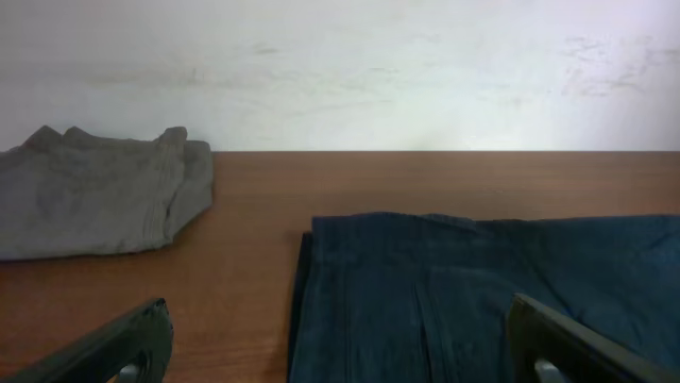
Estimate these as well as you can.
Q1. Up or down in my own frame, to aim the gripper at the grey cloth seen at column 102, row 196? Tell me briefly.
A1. It's down in the gripper's frame.

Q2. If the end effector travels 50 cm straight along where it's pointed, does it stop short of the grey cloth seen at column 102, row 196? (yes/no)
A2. No

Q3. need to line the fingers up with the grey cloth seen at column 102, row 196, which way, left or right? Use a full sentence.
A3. To grasp the grey cloth seen at column 102, row 196, the jaws have to slide left.

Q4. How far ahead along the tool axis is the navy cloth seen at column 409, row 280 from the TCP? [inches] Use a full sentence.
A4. Along where the gripper points, the separation between its tips and the navy cloth seen at column 409, row 280 is 8.1 in.

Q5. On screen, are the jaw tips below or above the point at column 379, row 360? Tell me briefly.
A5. The jaw tips appear above the point at column 379, row 360 in the photo.

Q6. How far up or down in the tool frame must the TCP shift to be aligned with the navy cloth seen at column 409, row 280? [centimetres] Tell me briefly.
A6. The gripper should go 16.2 cm down.

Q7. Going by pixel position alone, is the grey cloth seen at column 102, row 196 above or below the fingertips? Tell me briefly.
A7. The grey cloth seen at column 102, row 196 appears above the fingertips in the picture.

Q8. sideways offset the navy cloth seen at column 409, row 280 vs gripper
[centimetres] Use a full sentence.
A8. The left-right offset of the navy cloth seen at column 409, row 280 with respect to the end effector is 7.0 cm right.

